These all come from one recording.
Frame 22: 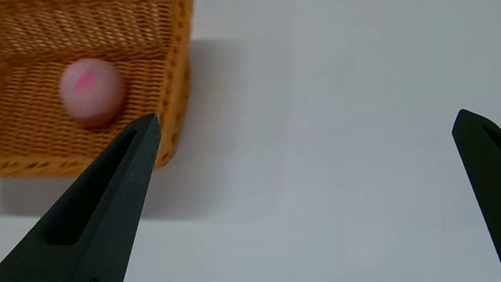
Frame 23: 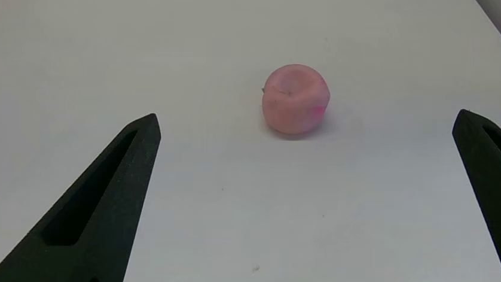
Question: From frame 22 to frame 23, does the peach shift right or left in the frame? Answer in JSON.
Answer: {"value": "right"}

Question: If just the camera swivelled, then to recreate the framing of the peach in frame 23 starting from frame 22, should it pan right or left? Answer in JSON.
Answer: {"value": "left"}

